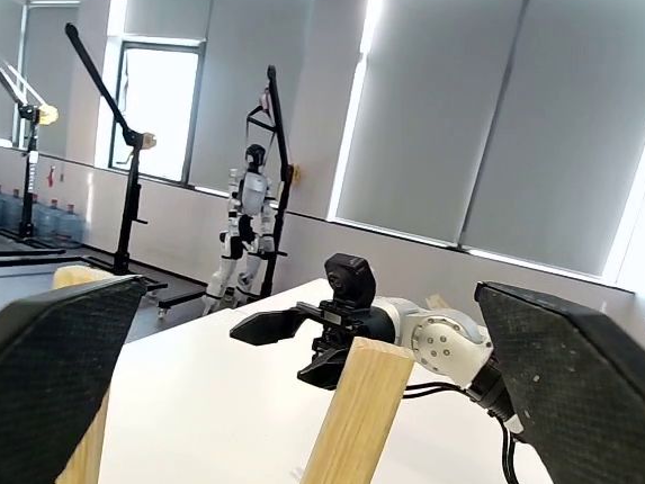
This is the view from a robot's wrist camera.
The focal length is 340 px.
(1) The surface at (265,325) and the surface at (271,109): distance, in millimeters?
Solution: Roughly 2174 mm.
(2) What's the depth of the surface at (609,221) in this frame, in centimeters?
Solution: Roughly 234.0 cm from the viewpoint.
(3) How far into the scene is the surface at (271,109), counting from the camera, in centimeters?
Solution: 225.5 cm, roughly.
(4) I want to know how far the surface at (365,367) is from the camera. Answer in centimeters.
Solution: About 16.6 cm from the camera.
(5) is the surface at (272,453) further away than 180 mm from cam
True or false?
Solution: True.
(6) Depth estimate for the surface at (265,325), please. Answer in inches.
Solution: Around 12.2 in.
